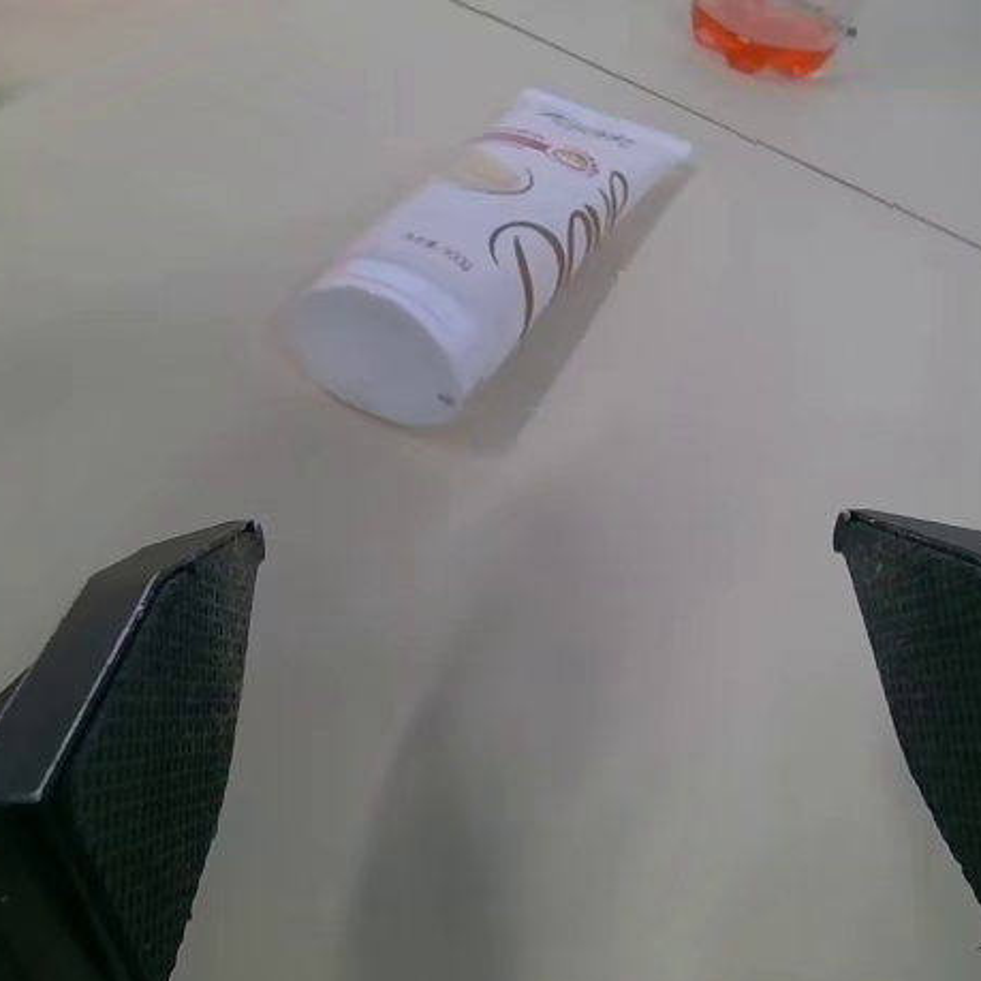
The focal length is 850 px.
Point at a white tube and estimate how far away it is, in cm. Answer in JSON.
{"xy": [424, 308], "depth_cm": 16.4}
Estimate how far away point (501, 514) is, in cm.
17.8
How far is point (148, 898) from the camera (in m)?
0.065
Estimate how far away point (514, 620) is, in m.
0.158
